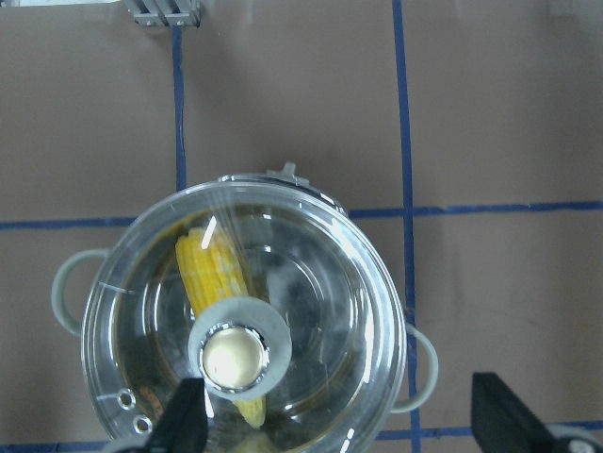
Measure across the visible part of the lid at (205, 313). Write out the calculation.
Real size: about 24.0 cm
Endpoints: (85, 311), (401, 318)
Size in pixels = sqrt((401 - 85)^2 + (318 - 311)^2) = 316 px
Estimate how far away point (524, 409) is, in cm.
12.0
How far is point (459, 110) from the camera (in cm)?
47.2
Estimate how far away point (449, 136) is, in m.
0.471
